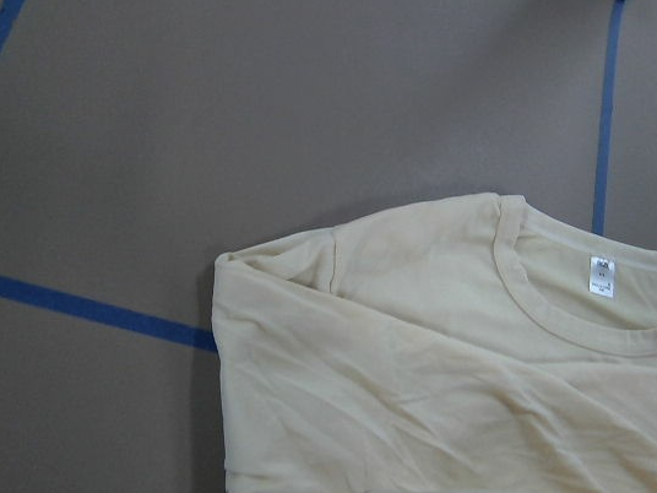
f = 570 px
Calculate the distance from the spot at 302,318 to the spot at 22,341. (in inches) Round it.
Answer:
approx 6 in
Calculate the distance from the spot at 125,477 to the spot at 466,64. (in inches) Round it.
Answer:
approx 13 in
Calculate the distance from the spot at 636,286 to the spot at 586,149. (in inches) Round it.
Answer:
approx 4 in
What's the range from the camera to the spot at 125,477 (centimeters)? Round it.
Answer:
It's about 28 cm away.
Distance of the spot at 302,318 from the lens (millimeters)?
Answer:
That's 319 mm.
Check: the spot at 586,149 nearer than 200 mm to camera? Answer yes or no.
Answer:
no
